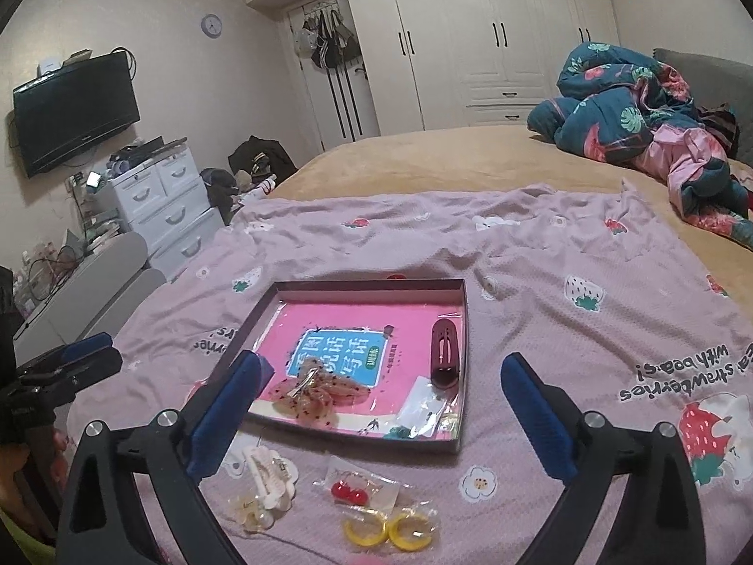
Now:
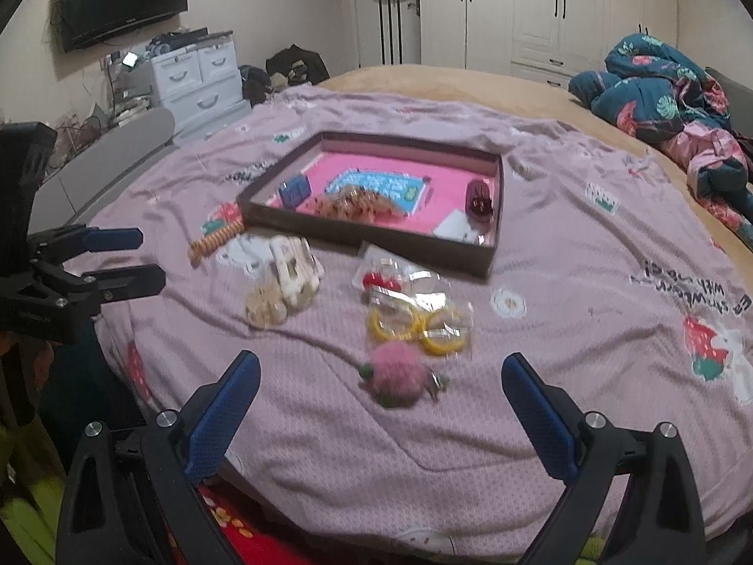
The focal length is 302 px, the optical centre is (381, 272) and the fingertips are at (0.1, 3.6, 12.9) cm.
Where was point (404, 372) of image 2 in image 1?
out of view
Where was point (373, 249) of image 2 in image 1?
[336, 459]
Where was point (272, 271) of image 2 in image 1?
[251, 478]
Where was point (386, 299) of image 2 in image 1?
[355, 512]
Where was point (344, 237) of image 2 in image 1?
[310, 434]
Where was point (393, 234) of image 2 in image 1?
[354, 438]
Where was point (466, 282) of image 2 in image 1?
[433, 468]
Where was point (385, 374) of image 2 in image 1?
out of view
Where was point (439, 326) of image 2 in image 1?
[407, 526]
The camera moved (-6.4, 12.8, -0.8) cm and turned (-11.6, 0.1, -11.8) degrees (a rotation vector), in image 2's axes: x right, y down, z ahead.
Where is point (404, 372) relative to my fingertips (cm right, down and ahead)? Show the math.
Same point in image 1: out of view, so can't triangulate
Estimated depth ≈ 18.3 cm
Right of the camera ≈ 1.5 cm
Down from the camera ≈ 6.3 cm
Offset = (right, down, depth) − fingertips = (1.5, 6.3, 18.3) − (0.1, 3.6, 12.9) = (1.4, 2.7, 5.4) cm
Between the fingers? no
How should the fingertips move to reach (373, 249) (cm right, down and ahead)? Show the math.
Same point in image 1: (336, 459)
Lens distortion: too large to triangulate
Estimated depth ≈ 27.1 cm
Right of the camera = (x − centre x) × depth / focal length = (373 − 381) × 27.1 / 302 = -0.7 cm
Down from the camera = (y − centre y) × depth / focal length = (249 − 272) × 27.1 / 302 = -2.1 cm
Offset = (right, down, depth) − fingertips = (-0.7, -2.1, 27.1) − (0.1, 3.6, 12.9) = (-0.8, -5.7, 14.2) cm
Between the fingers? no
